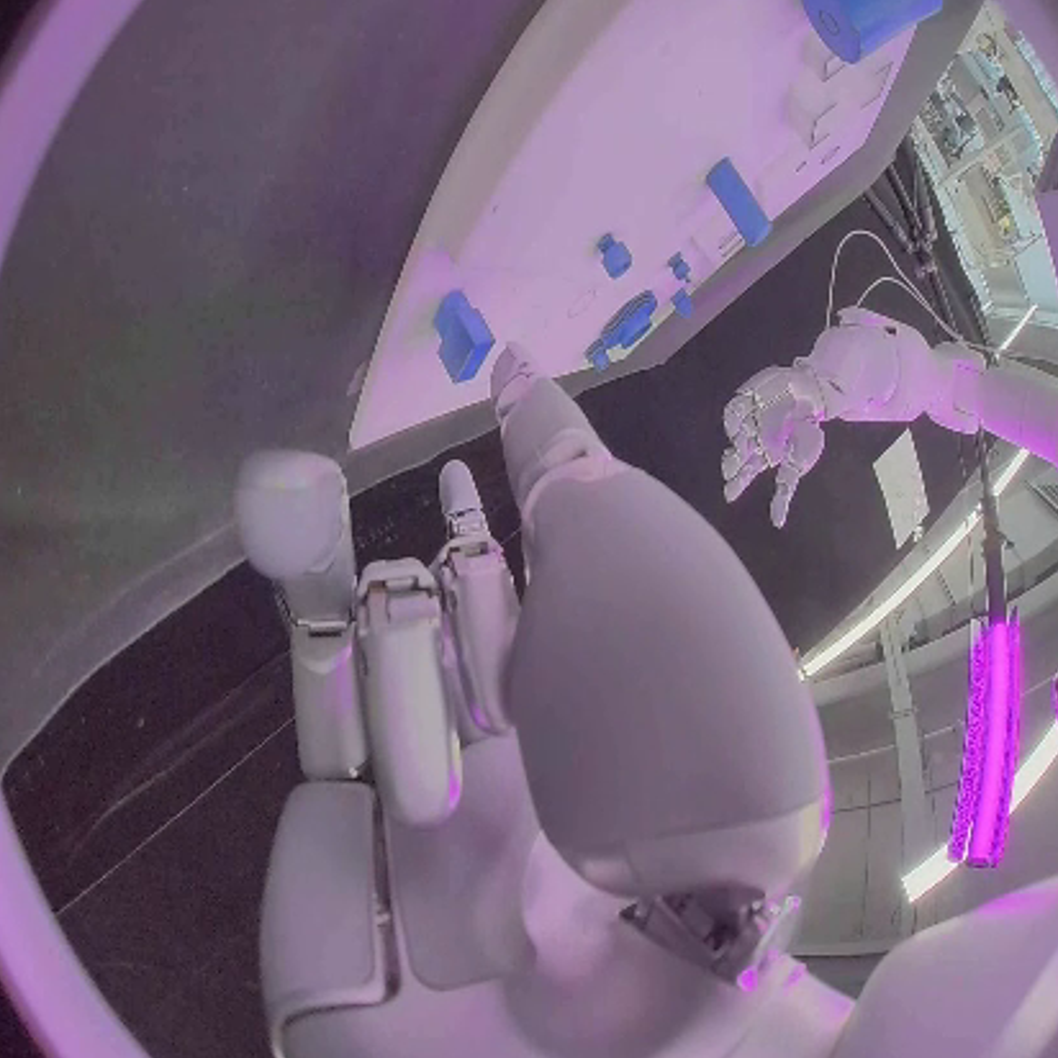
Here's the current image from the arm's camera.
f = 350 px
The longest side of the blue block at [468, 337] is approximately 0.030 m.
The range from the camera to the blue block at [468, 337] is 0.122 m.
